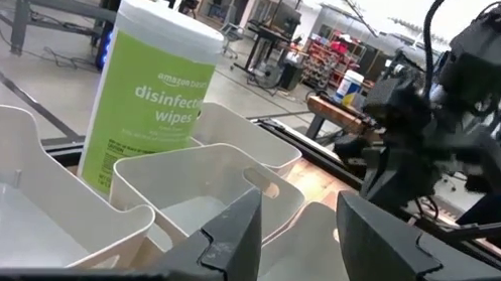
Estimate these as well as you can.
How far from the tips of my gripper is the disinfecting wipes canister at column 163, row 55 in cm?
24.4 cm
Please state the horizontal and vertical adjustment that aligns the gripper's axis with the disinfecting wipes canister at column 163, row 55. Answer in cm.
left: 11.0 cm; up: 3.8 cm
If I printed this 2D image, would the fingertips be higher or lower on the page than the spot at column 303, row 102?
lower
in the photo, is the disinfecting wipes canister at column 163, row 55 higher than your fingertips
yes
